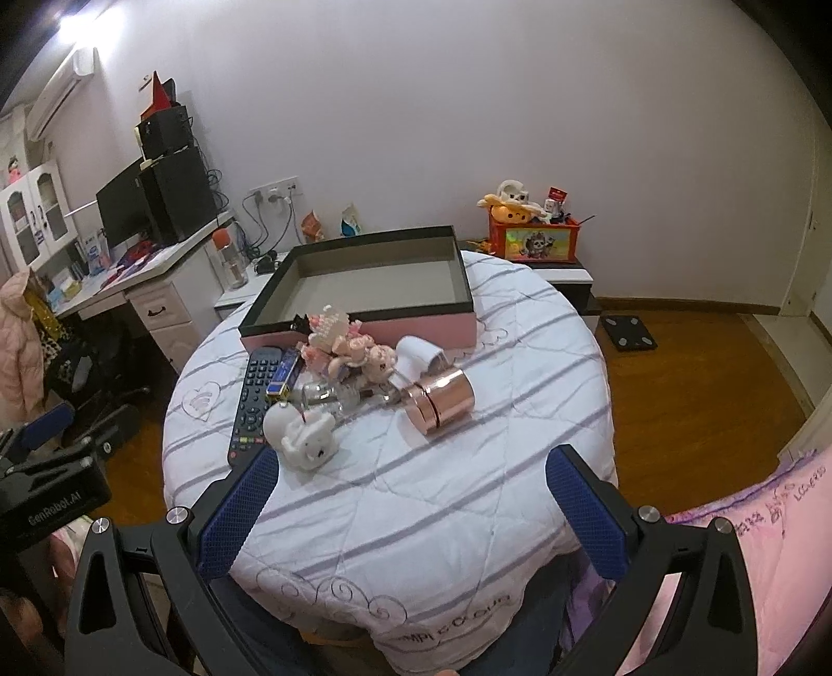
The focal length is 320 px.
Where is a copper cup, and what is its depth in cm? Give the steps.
Location: (437, 400)
Endpoints: (426, 375), (451, 420)
Span in the image = sqrt((451 - 426)**2 + (420 - 375)**2) = 51 px
True span ~ 4.5 cm
Distance from the camera = focal length * true span / span in the image = 320 * 4.5 / 51 = 28.2 cm
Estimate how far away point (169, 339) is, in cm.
105.5
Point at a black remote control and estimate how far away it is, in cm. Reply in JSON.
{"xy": [247, 437], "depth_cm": 28.5}
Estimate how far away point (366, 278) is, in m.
0.503
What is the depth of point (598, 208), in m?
1.146
